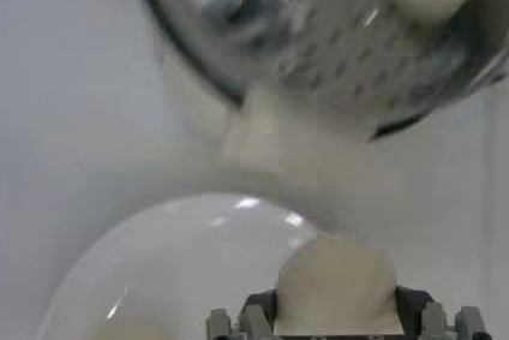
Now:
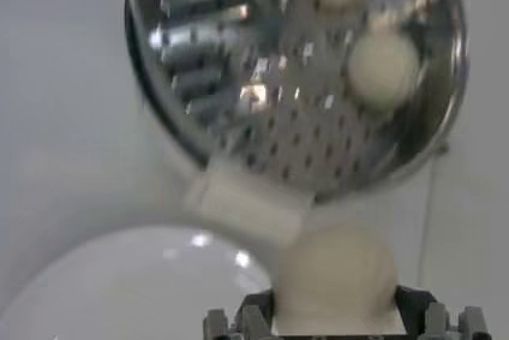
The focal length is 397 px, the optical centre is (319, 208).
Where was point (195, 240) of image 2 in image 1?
[240, 207]
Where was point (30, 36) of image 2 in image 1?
[32, 5]
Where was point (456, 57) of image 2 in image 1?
out of view
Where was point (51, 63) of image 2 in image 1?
[58, 31]
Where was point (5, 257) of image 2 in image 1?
[40, 247]
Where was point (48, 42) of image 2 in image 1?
[52, 9]
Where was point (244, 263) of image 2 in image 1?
[295, 228]
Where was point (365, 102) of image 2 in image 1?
[416, 15]
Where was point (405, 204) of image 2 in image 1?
[461, 148]
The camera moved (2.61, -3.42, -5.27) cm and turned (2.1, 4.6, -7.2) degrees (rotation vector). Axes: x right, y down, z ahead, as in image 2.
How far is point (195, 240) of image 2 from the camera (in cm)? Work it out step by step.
In image 1: (240, 207)
Lens distortion: small
Corrected for the turn = (240, 207) rotated by (-2.1, -4.6, 7.2) degrees = (206, 210)
Shift in y = 210 - 240 = -30 px
Pixels from centre = 210 - 208 = 2 px
Depth = (focal length × move down - pixels from centre × move ahead) / shift = (397 × (-3.42) - 2 × (-5.27)) / (-30) = (-1357.74 - (-10.54)) / (-30) = -1347.2 / (-30) = 44.9 cm
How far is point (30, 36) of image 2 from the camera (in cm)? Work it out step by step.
In image 1: (32, 5)
Lens distortion: small
Corrected for the turn = (32, 5) rotated by (-2.1, -4.6, 7.2) degrees = (16, -26)
Shift in y = -26 - 36 = -62 px
Pixels from centre = -26 - 208 = -234 px
Depth = (focal length × move down - pixels from centre × move ahead) / shift = (397 × (-3.42) - (-234) × (-5.27)) / (-62) = (-1357.74 - 1233.18) / (-62) = -2590.92 / (-62) = 41.8 cm
